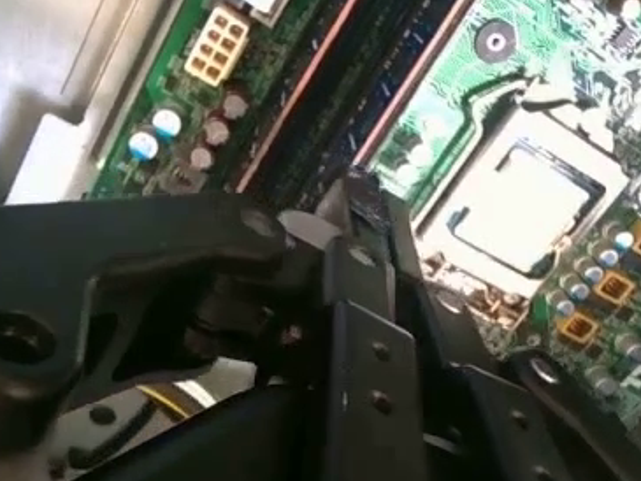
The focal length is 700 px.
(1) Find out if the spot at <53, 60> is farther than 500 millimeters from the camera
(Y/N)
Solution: N.
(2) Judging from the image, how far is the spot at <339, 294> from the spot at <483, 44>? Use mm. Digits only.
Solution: 117
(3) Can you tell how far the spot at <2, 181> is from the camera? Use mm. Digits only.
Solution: 226
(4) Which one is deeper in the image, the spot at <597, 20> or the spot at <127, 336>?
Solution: spot at <597, 20>
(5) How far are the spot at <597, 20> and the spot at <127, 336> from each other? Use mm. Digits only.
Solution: 164
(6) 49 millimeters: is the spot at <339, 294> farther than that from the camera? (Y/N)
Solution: Y.
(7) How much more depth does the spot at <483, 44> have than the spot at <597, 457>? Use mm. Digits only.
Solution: 98
